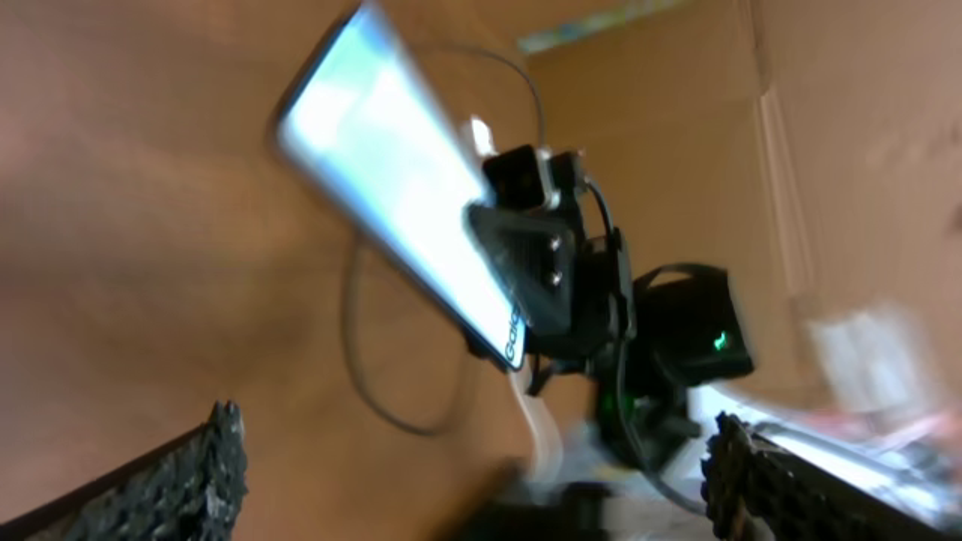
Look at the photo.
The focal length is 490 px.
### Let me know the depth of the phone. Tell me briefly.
Close to 17.1 cm.

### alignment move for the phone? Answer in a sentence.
Jog 4.0 cm to the left and 4.0 cm up.

